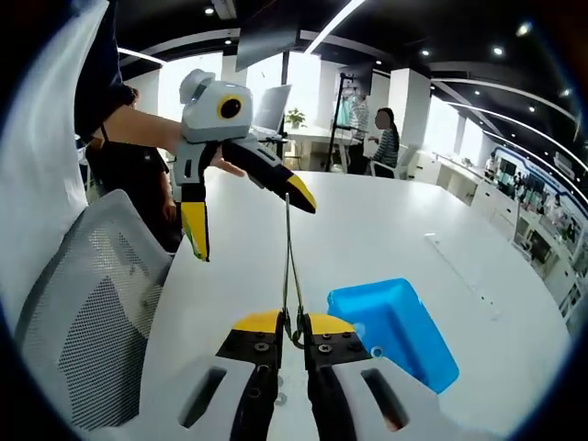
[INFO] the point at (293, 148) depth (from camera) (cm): 342.8
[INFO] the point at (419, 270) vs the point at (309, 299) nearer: point at (309, 299)
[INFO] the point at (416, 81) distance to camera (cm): 260.7
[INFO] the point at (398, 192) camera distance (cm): 67.9
